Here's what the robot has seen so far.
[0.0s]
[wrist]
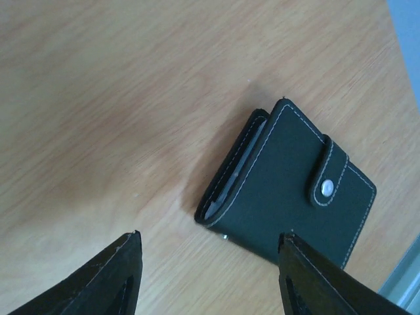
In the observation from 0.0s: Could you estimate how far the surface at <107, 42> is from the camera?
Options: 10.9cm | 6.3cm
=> 10.9cm
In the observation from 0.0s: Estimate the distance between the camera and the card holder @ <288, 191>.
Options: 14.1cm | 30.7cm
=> 14.1cm
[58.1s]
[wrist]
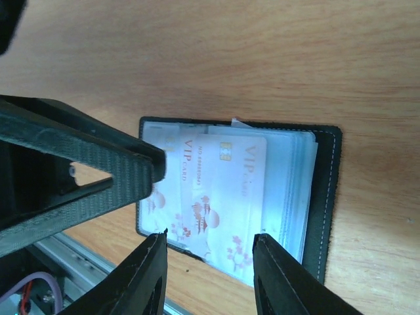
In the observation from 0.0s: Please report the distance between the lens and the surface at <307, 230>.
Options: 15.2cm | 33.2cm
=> 15.2cm
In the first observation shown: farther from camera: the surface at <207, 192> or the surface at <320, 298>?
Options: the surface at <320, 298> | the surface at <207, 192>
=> the surface at <207, 192>
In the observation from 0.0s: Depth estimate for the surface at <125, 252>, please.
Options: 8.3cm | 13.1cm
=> 8.3cm
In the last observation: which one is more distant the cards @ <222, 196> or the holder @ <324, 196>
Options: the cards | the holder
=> the cards
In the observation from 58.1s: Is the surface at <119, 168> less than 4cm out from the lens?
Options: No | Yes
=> No
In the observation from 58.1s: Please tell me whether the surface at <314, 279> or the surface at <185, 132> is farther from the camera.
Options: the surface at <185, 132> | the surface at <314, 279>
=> the surface at <185, 132>
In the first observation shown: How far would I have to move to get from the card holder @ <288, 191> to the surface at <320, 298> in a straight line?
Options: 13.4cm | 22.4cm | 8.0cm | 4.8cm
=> 8.0cm
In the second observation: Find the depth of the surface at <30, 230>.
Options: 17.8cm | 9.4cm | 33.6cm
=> 9.4cm
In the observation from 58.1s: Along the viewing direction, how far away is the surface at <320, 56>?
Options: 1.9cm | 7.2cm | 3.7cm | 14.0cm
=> 14.0cm
